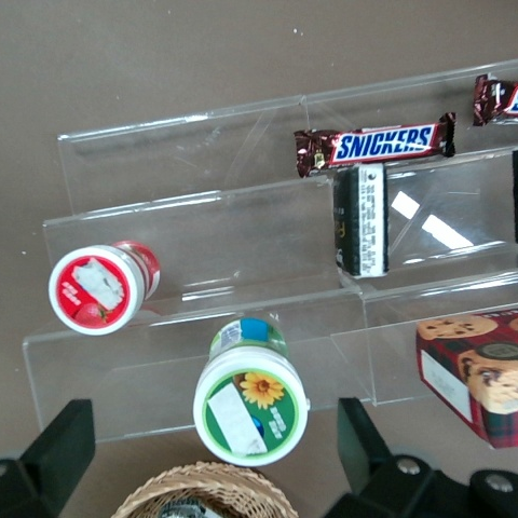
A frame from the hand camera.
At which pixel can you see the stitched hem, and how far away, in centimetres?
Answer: I can't see the stitched hem here.
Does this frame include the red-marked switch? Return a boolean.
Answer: False
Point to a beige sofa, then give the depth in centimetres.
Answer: This photo doesn't show any beige sofa.
